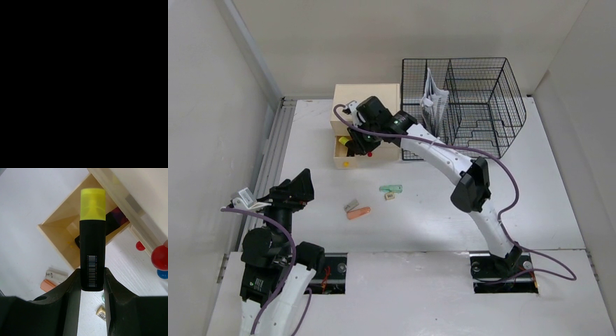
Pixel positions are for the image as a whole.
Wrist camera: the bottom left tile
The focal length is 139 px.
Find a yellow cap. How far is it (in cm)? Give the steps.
Pixel: (93, 205)
Edges: (93, 188), (93, 219)
Apparent span = 219 - 188 = 31 px
Real span ≈ 3.1 cm
Distance from the camera = focal length · real span / apparent span = 139 · 3.1 / 31 = 13.9 cm
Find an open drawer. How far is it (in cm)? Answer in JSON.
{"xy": [57, 227], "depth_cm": 20.3}
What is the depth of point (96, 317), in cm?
33.3
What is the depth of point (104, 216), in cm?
14.0
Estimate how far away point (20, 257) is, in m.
0.36
